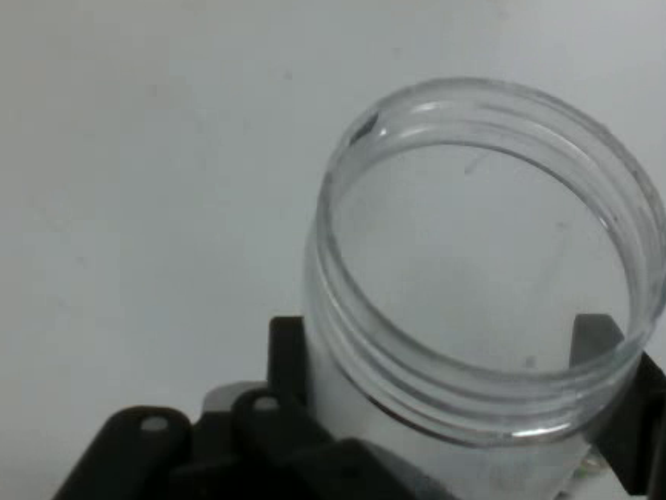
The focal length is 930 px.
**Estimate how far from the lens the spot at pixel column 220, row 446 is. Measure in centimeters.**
14.5 centimeters

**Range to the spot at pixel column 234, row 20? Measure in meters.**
0.614 meters

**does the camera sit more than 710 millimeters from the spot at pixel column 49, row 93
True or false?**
false

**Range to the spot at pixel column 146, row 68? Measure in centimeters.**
58.3 centimeters

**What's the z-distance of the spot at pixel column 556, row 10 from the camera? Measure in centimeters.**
65.6 centimeters

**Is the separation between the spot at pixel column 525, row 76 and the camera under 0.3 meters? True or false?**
false

